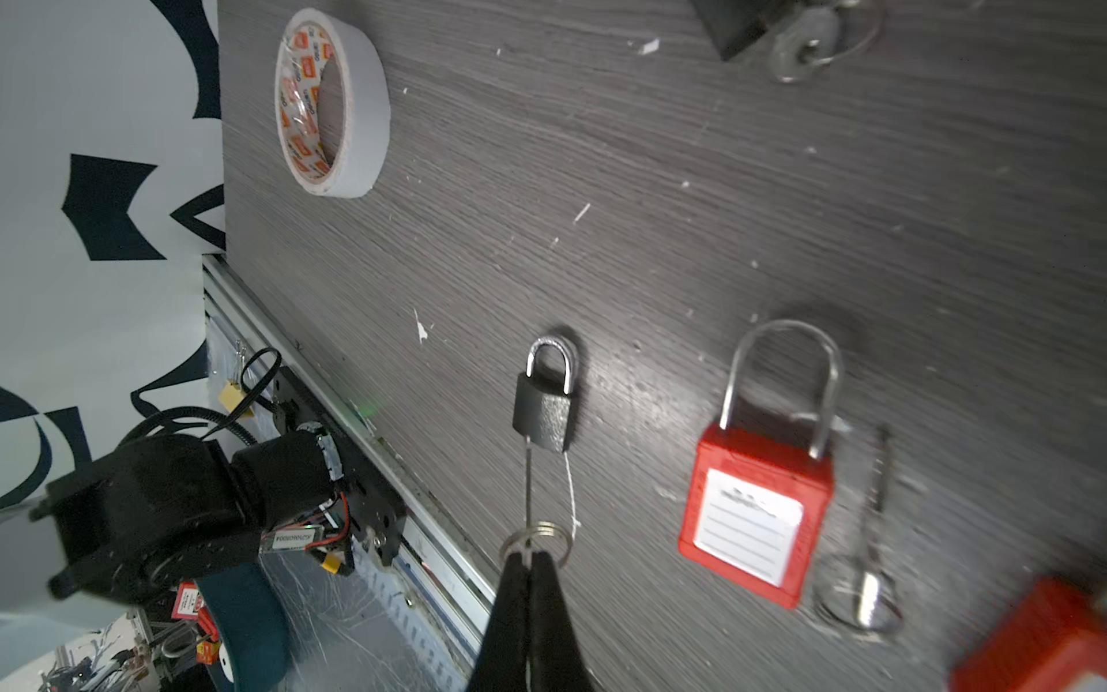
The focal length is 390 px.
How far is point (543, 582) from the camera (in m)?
0.080
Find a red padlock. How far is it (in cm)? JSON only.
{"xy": [763, 486], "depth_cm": 12.3}
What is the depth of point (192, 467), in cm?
24.6
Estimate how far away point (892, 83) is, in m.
0.105
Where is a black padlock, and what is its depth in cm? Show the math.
Position in the image: (543, 419)
Opposite edges: (516, 389), (573, 395)
Apparent size = √((573 - 516)² + (395 - 389)²) = 57 px
True size ≈ 2.8 cm
Distance from the camera = focal length × true size / apparent size = 390 × 2.8 / 57 = 19.2 cm
